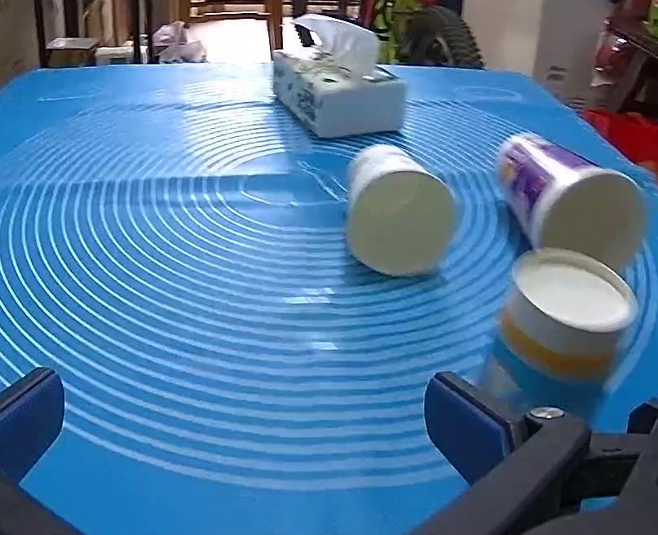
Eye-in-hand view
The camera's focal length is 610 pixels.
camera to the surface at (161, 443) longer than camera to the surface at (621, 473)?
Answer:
Yep.
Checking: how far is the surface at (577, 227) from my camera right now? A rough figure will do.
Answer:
340 mm.
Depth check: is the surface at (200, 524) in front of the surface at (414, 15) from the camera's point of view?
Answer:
Yep.
